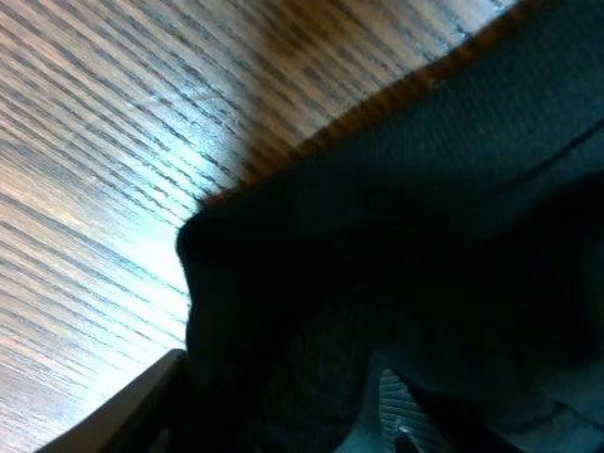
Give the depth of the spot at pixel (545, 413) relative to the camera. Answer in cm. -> 10.2 cm
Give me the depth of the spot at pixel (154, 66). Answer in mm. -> 65 mm
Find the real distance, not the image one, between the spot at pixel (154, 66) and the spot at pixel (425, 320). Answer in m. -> 0.074 m
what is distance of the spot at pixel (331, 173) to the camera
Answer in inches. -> 2.9 in
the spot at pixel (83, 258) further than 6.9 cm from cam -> Yes
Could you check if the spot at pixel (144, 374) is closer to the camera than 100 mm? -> Yes
